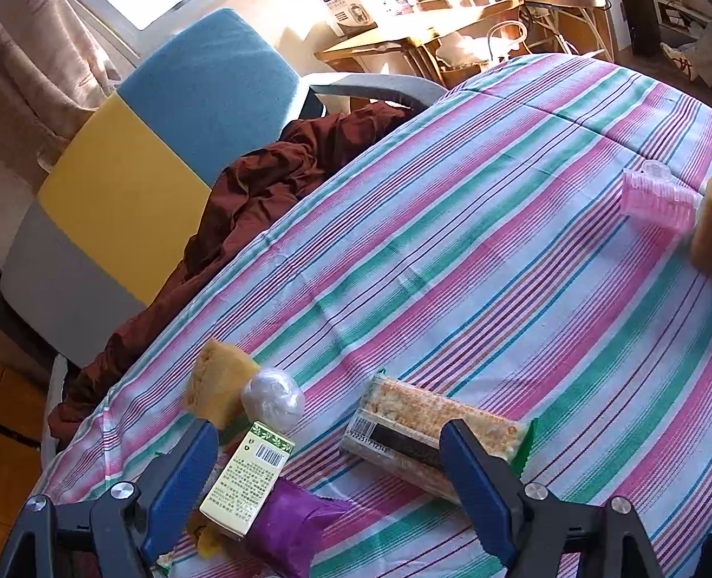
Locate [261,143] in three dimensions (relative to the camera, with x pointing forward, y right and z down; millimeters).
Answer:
(799, -239, -392)

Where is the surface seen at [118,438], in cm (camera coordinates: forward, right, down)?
(32.4, -31.4, 19.0)

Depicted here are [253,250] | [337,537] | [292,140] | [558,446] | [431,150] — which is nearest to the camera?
[558,446]

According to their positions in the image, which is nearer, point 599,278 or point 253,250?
point 599,278

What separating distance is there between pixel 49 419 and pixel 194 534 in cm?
60.2

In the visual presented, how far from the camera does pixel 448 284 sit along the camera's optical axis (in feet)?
0.774

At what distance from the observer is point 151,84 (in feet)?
2.046

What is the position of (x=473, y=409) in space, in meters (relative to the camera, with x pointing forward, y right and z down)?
(0.161, 0.064, 0.062)

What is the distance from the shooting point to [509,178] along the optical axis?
0.266 m

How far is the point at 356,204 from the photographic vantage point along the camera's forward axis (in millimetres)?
340

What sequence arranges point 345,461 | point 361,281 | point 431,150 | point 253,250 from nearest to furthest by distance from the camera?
point 345,461 → point 361,281 → point 431,150 → point 253,250

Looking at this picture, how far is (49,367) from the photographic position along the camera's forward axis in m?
0.819

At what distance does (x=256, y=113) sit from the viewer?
0.759m

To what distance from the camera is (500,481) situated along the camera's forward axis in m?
0.072

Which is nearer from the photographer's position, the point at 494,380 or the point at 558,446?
the point at 558,446

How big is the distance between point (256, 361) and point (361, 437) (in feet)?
0.455

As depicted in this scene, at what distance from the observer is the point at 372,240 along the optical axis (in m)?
0.297

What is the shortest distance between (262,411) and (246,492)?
56mm

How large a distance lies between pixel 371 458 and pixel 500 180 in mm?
248

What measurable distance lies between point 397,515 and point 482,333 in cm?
12.4

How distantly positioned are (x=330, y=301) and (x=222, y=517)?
18.7cm

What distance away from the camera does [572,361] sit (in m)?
0.163

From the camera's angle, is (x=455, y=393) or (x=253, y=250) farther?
(x=253, y=250)
